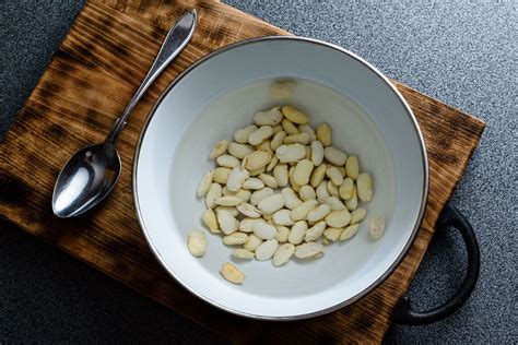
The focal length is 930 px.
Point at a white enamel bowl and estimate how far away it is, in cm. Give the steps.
Pixel: (234, 109)
Edge pixels: (133, 175), (426, 168)
Apparent span = sqrt((426 - 133)^2 + (175 - 168)^2) = 293 px
True span ≈ 20.8 cm
Depth = focal length * true span / apparent span = 930 * 20.8 / 293 = 66.0 cm
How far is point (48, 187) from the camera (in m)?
0.714
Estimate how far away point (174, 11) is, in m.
0.719
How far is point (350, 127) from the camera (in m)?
0.688
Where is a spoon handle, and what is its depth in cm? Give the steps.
Pixel: (159, 66)
Edge pixels: (108, 142), (195, 10)
Apparent span = sqrt((195 - 108)^2 + (142 - 10)^2) = 158 px
True span ≈ 12.0 cm
Depth = focal length * true span / apparent span = 930 * 12.0 / 158 = 70.6 cm
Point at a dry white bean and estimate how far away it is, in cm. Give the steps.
Pixel: (291, 153)
Edge pixels: (277, 154), (305, 151)
Apparent span = sqrt((305 - 277)^2 + (154 - 151)^2) = 28 px
True span ≈ 2.1 cm
Depth = focal length * true span / apparent span = 930 * 2.1 / 28 = 69.8 cm
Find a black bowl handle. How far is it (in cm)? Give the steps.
Pixel: (463, 288)
Edge pixels: (422, 324), (470, 225)
Apparent span = sqrt((470 - 422)^2 + (324 - 225)^2) = 110 px
True span ≈ 8.4 cm
Depth = focal length * true span / apparent span = 930 * 8.4 / 110 = 71.0 cm
